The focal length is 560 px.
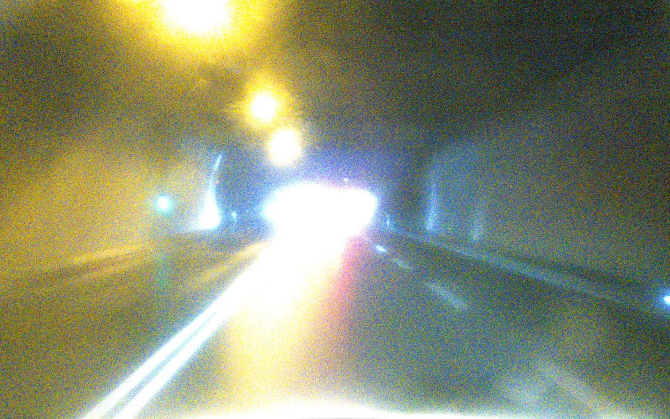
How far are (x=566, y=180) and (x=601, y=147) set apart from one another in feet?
7.41

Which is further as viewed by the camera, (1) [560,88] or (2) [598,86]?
(1) [560,88]

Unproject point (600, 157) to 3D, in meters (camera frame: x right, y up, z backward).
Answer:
(6.66, 1.18, -14.46)

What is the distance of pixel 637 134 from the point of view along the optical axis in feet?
41.1

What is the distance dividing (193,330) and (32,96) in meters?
8.71

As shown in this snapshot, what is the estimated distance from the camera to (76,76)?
14299 mm

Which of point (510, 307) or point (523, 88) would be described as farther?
point (523, 88)

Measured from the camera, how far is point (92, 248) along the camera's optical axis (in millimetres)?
16556

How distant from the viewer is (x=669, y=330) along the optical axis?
25.1 ft

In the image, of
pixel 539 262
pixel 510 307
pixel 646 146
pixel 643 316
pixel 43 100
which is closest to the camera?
pixel 643 316

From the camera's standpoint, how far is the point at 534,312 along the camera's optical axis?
8.45 m

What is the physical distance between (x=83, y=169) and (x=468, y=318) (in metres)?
12.6

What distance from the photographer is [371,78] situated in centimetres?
1546

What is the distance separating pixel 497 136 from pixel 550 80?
21.3ft

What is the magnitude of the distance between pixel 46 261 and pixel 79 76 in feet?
14.8

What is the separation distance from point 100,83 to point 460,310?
12.1 metres

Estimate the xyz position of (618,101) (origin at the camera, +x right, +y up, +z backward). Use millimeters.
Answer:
(6297, 2260, -12764)

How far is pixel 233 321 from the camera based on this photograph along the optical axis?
799cm

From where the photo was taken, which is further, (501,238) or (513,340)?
(501,238)

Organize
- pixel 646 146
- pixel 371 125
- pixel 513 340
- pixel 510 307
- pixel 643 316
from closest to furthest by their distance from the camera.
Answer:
pixel 513 340
pixel 643 316
pixel 510 307
pixel 646 146
pixel 371 125

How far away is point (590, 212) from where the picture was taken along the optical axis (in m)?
14.8

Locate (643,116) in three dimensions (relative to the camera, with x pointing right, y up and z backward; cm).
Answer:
(649, 183, -1206)

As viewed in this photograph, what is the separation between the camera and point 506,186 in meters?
21.6
